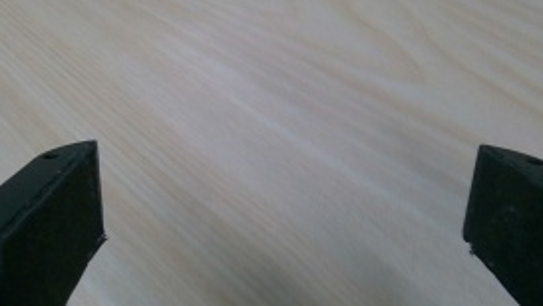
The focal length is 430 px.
So which is further, the spot at (20, 102) or the spot at (438, 219)?
The spot at (20, 102).
So which is further, the spot at (88, 175) or the spot at (414, 227)?
The spot at (414, 227).
So which is further, the spot at (538, 110) or the spot at (162, 295)?
The spot at (538, 110).
Looking at this photo, what's the depth of the spot at (180, 114)?
About 15.8cm from the camera.
What distance is there between the spot at (162, 295) and the spot at (20, 102)?
Estimated: 9.6cm.
